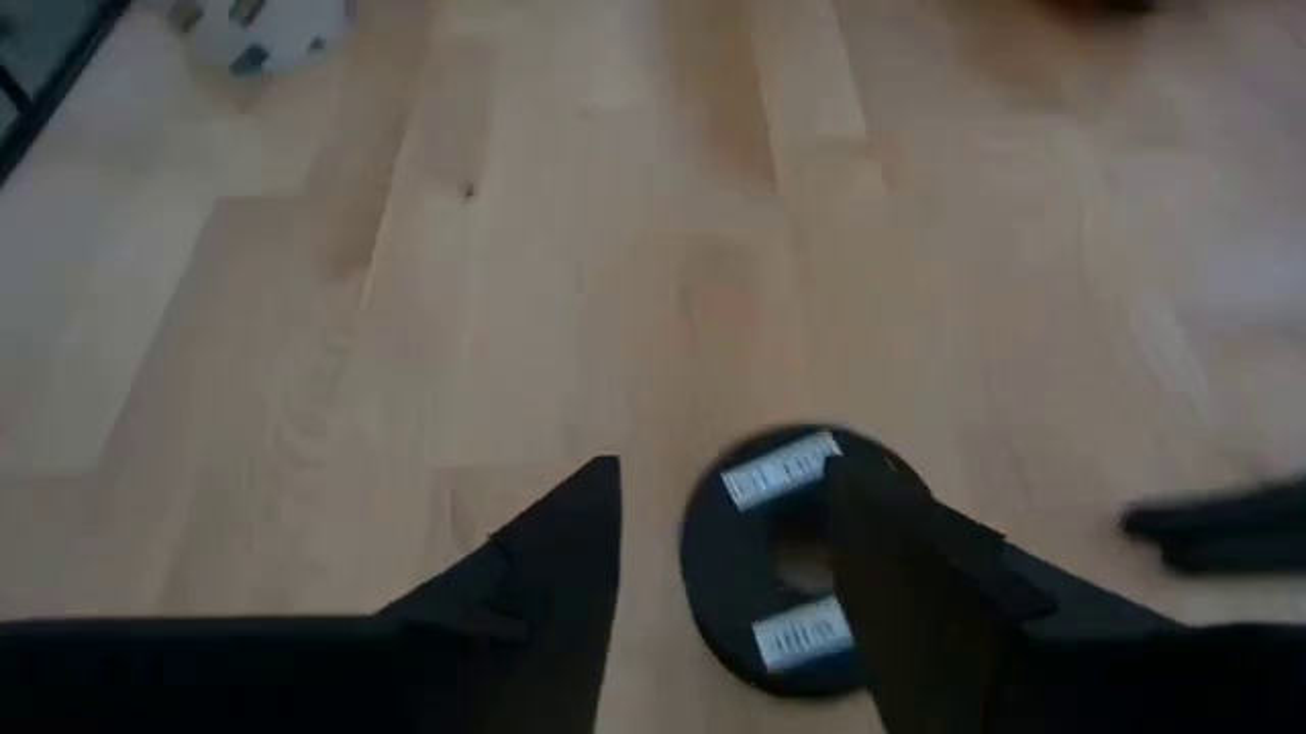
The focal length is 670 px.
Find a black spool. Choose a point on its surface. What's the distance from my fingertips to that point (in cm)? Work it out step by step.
Where the fingertips would meet: at (723, 483), depth ~ 10.9 cm
Black spool: at (741, 592), depth ~ 16.5 cm
Ahead = object depth - fingertip depth = 16.5 - 10.9 = 5.6 cm
Right of the fingertips ~ 1.0 cm
Down from the fingertips ~ 3.7 cm
Total distance = sqrt(ahead**2 + right**2 + down**2) = sqrt(5.6**2 + 1.0**2 + 3.7**2) = 6.8 cm
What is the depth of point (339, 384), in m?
0.25
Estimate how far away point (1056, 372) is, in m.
0.22
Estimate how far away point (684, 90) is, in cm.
31.5
